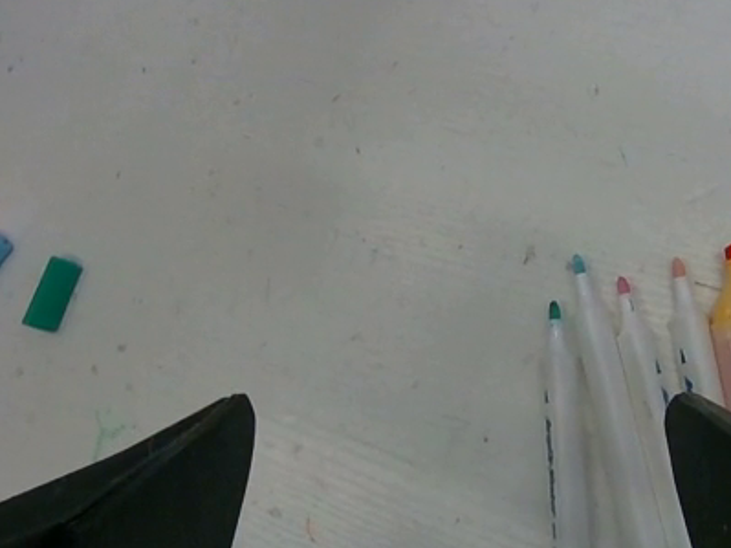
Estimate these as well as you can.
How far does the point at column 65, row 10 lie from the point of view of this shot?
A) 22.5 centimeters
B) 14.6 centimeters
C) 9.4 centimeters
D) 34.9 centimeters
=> D)
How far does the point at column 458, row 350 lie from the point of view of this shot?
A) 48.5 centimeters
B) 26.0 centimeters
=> B)
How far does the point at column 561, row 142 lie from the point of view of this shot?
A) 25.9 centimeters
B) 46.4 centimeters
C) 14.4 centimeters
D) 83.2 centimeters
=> A)
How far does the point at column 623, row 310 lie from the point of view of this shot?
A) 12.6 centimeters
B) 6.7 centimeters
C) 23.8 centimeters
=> C)
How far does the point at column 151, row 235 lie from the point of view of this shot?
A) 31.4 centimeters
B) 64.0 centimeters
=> A)
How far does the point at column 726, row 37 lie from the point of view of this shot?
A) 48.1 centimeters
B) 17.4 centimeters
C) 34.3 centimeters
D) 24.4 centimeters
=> D)
